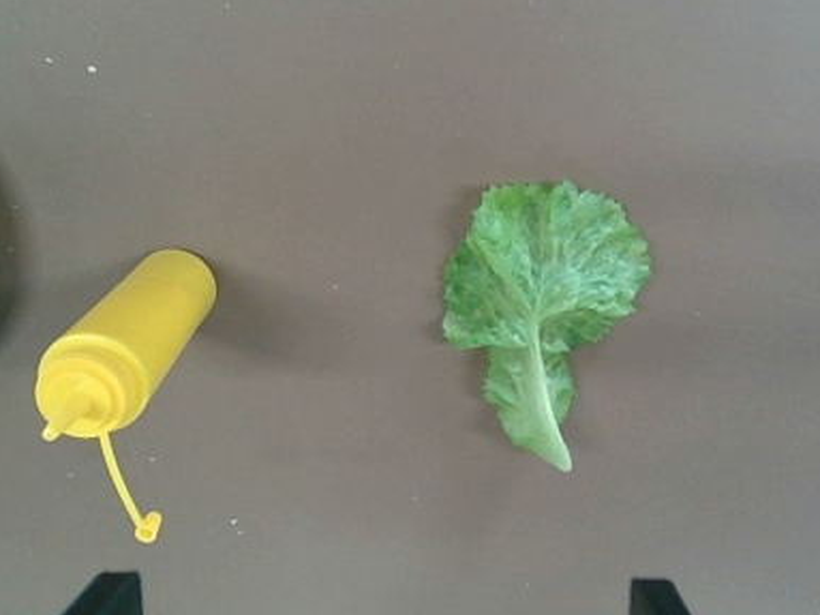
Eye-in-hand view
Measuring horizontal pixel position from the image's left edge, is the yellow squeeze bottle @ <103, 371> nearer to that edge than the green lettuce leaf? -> Yes
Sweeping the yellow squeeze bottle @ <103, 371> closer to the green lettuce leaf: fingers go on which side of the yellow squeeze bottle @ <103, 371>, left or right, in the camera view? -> Left
